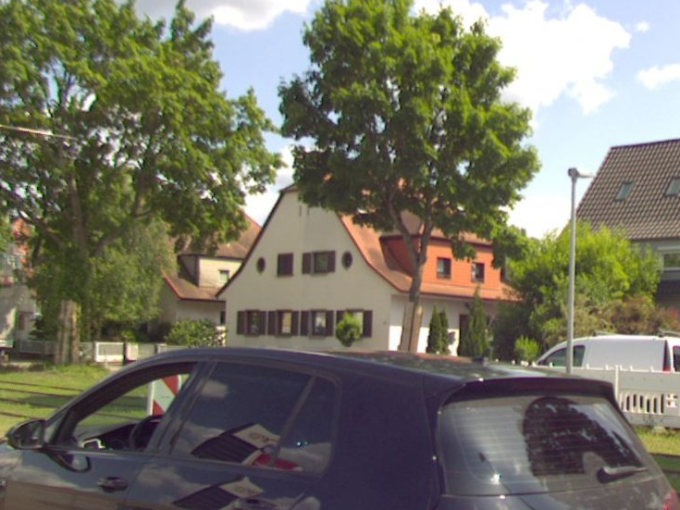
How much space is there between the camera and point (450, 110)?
20.1 meters

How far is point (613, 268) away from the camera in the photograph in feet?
107

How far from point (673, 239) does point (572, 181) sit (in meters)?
20.7

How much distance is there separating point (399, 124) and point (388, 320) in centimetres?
2203

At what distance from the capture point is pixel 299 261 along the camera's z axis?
4579 centimetres

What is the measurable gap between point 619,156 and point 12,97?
25703mm

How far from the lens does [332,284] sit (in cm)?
4383

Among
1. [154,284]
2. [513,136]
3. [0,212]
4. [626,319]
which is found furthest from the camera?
[154,284]

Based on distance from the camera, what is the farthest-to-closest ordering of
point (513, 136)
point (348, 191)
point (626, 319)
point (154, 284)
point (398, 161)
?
point (154, 284) > point (626, 319) > point (398, 161) > point (348, 191) > point (513, 136)

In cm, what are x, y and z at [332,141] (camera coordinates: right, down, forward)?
(-11, -249, 2115)

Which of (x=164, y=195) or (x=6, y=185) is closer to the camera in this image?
(x=164, y=195)

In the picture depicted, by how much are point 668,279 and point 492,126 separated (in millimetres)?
18914

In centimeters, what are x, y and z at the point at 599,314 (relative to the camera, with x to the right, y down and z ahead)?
(856, 187, 2960)

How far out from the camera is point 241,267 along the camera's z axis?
57.2 m

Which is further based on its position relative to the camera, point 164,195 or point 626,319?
point 164,195

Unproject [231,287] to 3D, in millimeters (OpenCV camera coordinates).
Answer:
(-5517, 1699, 49861)

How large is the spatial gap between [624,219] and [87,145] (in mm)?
22234

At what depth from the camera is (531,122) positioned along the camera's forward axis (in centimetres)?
1905

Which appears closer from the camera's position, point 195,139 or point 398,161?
point 398,161

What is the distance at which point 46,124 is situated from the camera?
125 ft

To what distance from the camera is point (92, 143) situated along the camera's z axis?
38871 millimetres

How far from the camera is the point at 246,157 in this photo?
3434 cm

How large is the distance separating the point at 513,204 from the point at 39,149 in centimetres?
2506
